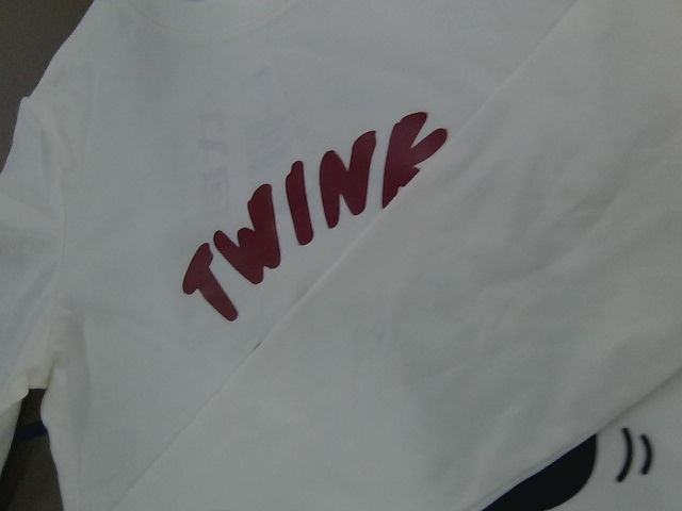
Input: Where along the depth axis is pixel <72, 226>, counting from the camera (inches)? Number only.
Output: 13.5
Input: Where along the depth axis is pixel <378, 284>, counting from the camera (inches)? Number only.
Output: 10.0
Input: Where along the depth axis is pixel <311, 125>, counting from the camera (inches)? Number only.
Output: 11.0
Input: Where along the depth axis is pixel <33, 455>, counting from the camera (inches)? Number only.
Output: 13.4
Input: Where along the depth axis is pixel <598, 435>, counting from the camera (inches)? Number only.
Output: 8.1
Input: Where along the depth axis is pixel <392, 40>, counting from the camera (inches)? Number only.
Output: 10.5
